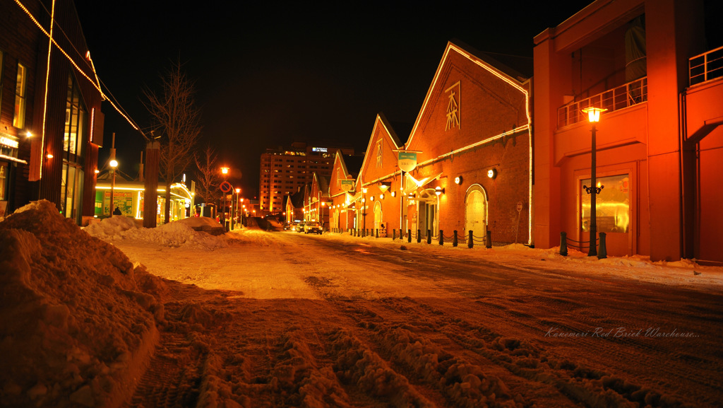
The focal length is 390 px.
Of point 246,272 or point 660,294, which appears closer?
point 660,294

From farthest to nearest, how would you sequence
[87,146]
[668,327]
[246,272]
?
1. [87,146]
2. [246,272]
3. [668,327]

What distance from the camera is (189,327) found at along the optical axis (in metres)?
4.26

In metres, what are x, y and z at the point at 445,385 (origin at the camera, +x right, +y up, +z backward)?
(0.63, -1.36, -2.90)

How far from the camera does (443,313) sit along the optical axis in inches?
204

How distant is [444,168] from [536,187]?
10.7 metres

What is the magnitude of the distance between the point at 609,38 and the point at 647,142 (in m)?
7.51

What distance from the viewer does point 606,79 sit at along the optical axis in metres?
19.4

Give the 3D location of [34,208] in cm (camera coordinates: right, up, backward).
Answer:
(-380, -6, -449)

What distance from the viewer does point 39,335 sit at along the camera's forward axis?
250cm

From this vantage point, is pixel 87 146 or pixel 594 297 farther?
pixel 87 146

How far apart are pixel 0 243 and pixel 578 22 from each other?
68.1ft

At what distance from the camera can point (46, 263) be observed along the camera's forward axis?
335 centimetres

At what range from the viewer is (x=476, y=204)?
24.6 meters

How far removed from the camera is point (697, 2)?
43.9 feet

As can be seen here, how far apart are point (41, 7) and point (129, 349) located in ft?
71.7

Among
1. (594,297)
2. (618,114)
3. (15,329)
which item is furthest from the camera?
(618,114)

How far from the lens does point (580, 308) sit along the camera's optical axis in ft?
18.5

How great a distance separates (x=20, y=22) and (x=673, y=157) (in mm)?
25654

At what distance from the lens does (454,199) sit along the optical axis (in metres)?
27.5

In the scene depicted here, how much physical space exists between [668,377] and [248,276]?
24.9 feet

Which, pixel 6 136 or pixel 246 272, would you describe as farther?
pixel 6 136

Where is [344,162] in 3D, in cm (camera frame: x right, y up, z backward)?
(-282, 708, -6569)
